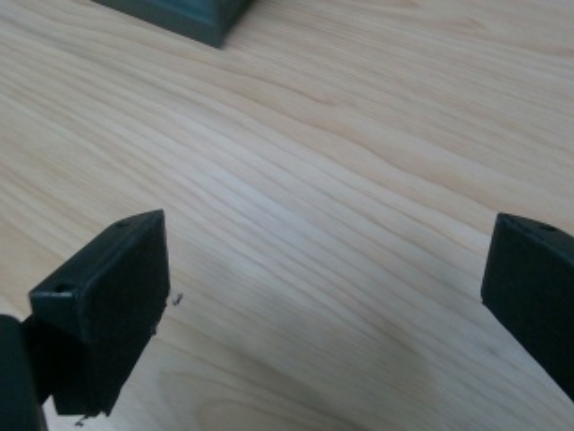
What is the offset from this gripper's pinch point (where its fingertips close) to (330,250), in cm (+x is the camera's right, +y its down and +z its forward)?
(0.7, 0.6, 2.7)

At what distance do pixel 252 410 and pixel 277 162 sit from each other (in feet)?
0.302

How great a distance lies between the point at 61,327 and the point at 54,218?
103 millimetres

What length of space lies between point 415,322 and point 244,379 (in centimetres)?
5.7

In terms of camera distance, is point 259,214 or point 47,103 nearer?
point 259,214

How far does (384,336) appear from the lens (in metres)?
0.124

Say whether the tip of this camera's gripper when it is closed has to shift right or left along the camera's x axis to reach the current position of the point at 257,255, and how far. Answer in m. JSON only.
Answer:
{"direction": "left", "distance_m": 0.019}

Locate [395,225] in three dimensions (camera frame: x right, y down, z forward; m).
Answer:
(0.040, 0.004, 0.144)

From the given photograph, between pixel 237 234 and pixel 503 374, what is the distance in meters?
0.097

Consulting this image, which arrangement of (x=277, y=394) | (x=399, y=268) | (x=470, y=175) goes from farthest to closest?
(x=470, y=175)
(x=399, y=268)
(x=277, y=394)

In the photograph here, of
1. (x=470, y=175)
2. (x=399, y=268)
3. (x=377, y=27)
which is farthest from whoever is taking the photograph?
(x=377, y=27)

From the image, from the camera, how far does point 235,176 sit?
0.157 meters

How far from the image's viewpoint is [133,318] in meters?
0.077

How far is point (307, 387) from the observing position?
0.116m

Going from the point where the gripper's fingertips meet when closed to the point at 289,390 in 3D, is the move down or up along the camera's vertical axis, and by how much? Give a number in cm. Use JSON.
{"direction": "down", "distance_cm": 4.6}

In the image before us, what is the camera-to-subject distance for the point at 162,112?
0.177 metres

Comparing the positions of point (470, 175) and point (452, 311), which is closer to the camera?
point (452, 311)

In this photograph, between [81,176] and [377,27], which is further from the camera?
[377,27]

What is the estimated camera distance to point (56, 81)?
0.190m

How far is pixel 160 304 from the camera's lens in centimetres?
8.9

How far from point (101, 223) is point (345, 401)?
0.106 metres

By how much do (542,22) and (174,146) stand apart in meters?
0.204

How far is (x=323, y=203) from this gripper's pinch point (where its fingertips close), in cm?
3.9

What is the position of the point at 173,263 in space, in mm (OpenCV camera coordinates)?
(-40, 17, 138)

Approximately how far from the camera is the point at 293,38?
0.668 feet

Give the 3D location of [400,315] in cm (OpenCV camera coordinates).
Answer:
(3.7, 3.2, 12.7)

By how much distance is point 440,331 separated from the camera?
124 mm
